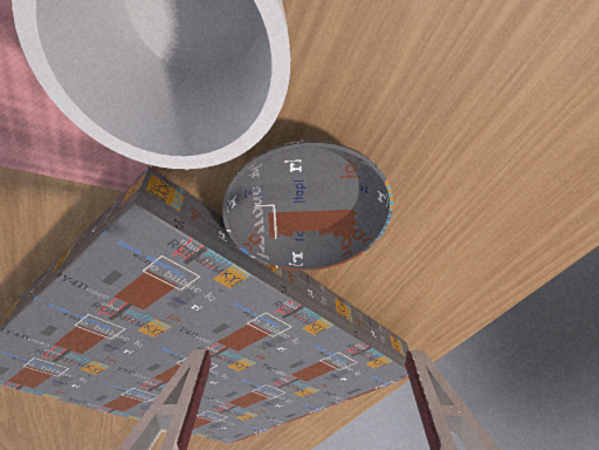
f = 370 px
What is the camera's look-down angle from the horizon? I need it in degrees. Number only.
46

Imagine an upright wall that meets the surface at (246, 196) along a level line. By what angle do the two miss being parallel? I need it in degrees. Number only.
42

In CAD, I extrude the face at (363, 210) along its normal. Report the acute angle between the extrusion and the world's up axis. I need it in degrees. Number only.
50

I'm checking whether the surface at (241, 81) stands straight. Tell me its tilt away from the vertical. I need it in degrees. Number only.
7

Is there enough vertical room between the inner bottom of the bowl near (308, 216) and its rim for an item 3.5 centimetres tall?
No.

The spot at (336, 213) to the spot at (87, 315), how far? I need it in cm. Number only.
15.6

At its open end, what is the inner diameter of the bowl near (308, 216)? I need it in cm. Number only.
7.9

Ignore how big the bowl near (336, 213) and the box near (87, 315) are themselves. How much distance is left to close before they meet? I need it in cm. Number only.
0.4

